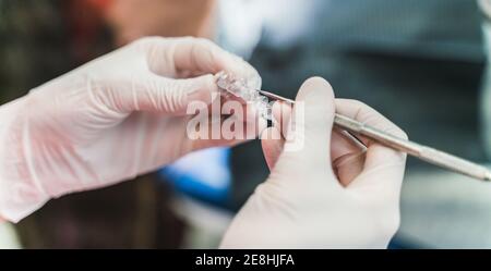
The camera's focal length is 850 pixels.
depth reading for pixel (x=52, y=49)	68.3 centimetres
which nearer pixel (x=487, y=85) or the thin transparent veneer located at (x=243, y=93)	The thin transparent veneer located at (x=243, y=93)
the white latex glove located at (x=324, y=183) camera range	49.2 centimetres
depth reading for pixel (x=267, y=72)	62.4 centimetres
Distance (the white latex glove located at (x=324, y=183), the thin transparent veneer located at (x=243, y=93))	8.0 centimetres
